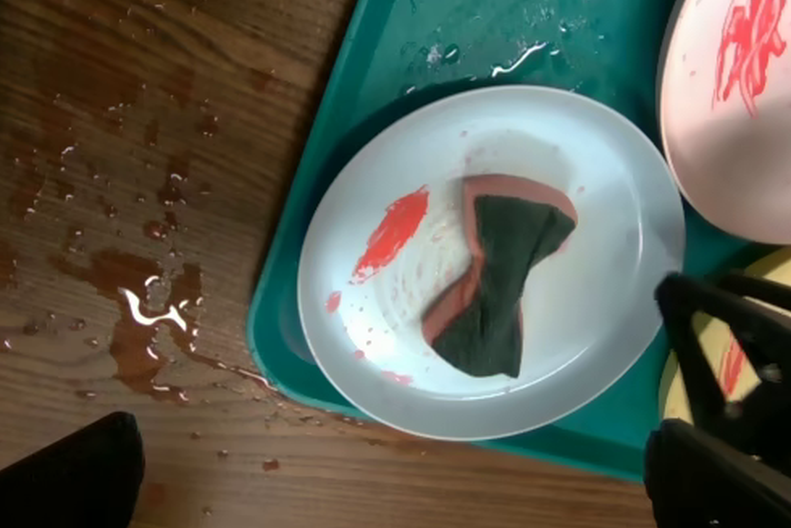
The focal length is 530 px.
**The gripper must shift which way to line up with the white plate at x=520, y=131, left or right? Tell me briefly.**
Right.

**To point directly at the white plate at x=520, y=131, which way does the arm need to shift in the wrist camera view, upward or downward? Tell me briefly.**
Head up to aim at the white plate at x=520, y=131.

**How far does the arm still need to advance before the fingertips are even with the white plate at x=520, y=131 in millimetres? Tell me briefly.**
Close to 165 mm.

